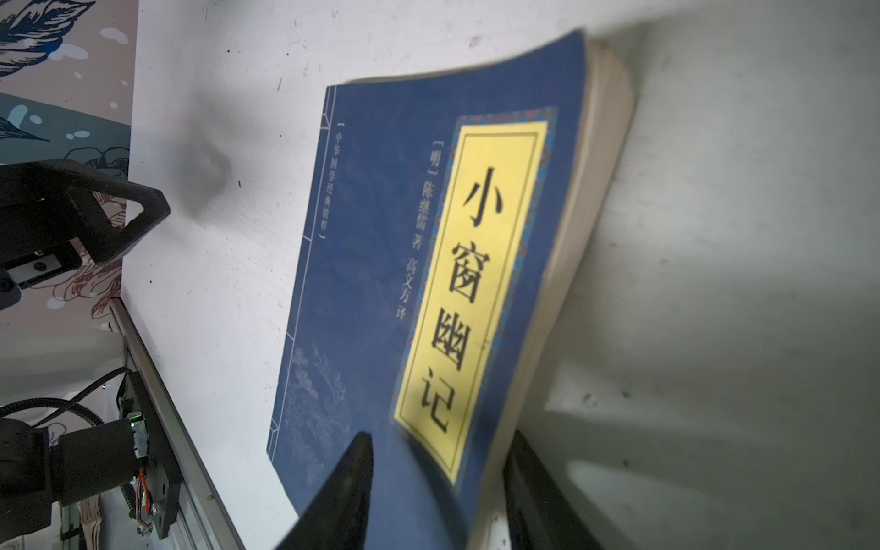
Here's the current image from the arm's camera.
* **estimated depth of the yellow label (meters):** 0.080
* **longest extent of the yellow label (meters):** 0.092
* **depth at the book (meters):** 0.089
